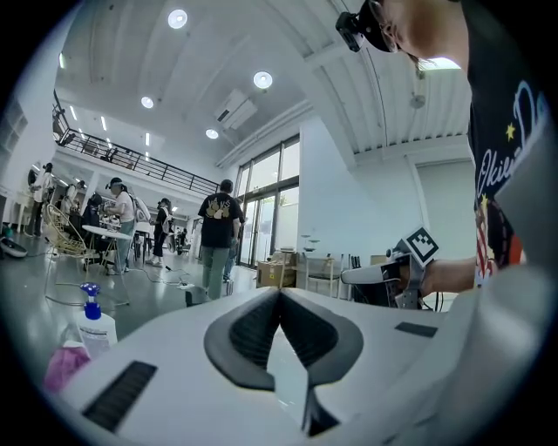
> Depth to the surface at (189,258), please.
Somewhere near 436.3 cm.
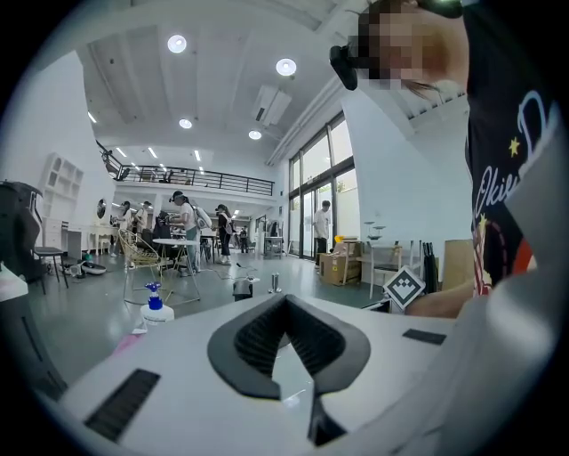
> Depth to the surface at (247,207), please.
Somewhere near 678.8 cm.
